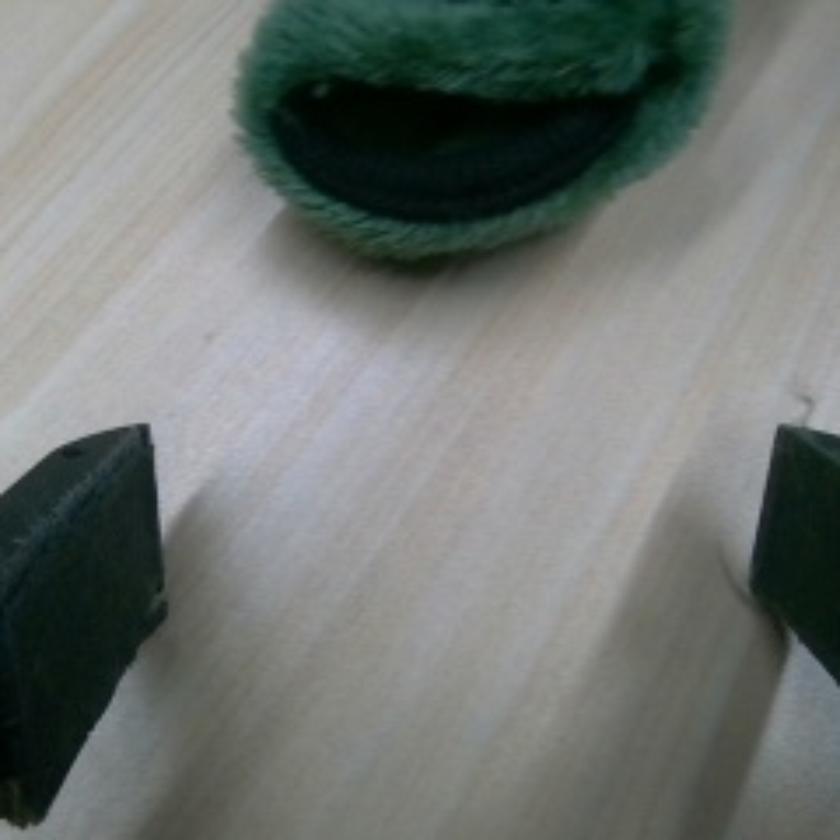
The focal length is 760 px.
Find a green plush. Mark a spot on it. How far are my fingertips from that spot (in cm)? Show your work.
Where the fingertips would meet: pixel (456, 470), depth ≈ 11.4 cm
Green plush: pixel (449, 120), depth ≈ 10.5 cm
Ahead = object depth - fingertip depth = 10.5 - 11.4 = -0.9 cm
Right of the fingertips ≈ -0.2 cm
Down from the fingertips ≈ -4.9 cm
Total distance = sqrt(ahead^2 + right^2 + down^2) = sqrt((-0.9)^2 + (-0.2)^2 + (-4.9)^2) = 5.0 cm
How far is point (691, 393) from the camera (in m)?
0.114
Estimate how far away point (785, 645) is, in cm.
10.0
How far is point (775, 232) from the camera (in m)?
0.124
